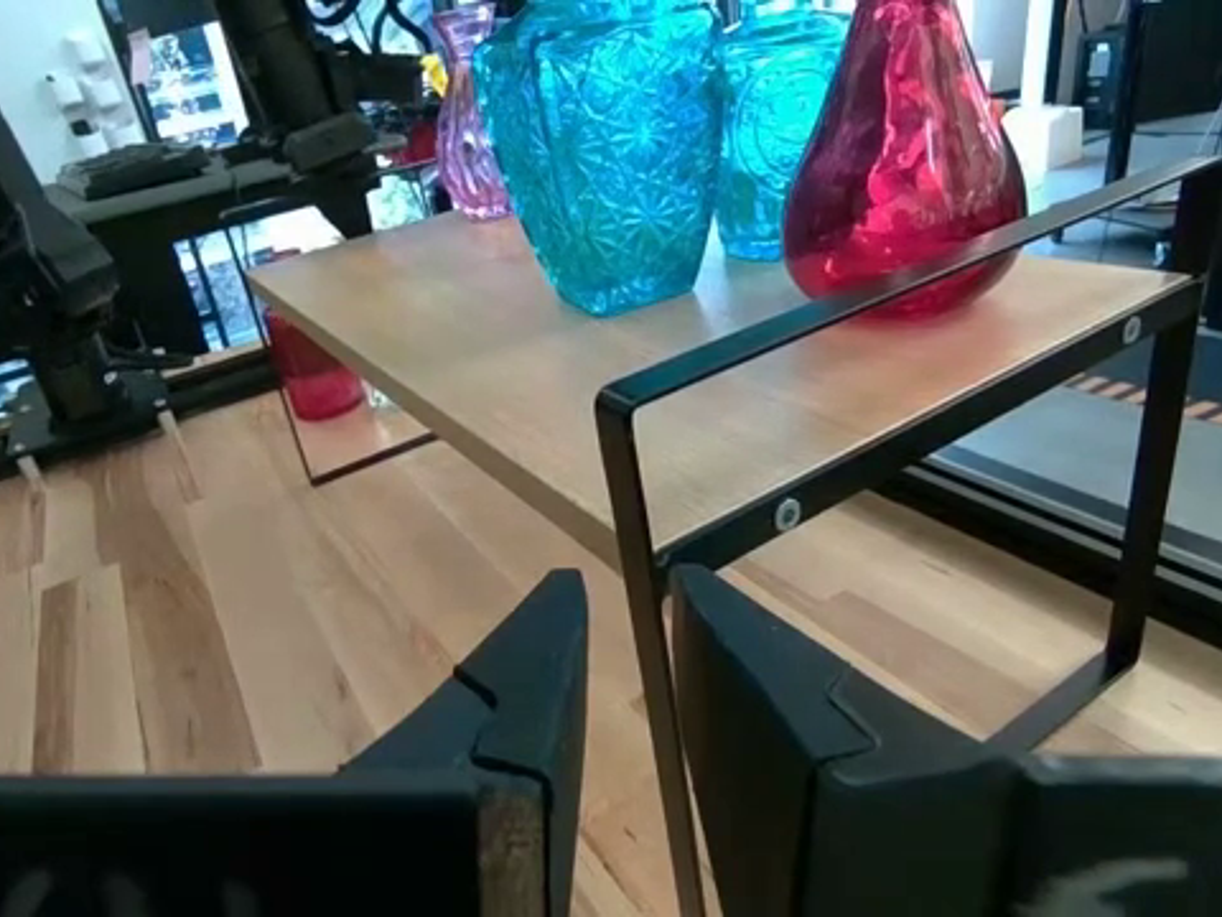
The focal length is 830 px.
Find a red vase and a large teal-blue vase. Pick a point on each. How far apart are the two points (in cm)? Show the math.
Red vase: pixel (910, 182), depth ~ 22.7 cm
Large teal-blue vase: pixel (599, 87), depth ~ 25.6 cm
Offset across the image ~ 9.3 cm
Depth offset = 25.6 - 22.7 = 2.9 cm
Total distance = sqrt(offset across the image**2 + depth offset**2) = sqrt(9.3**2 + 2.9**2) = 9.7 cm
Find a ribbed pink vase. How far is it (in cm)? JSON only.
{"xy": [469, 169], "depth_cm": 47.4}
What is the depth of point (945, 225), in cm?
22.6
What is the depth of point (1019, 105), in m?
4.207
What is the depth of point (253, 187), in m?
1.056
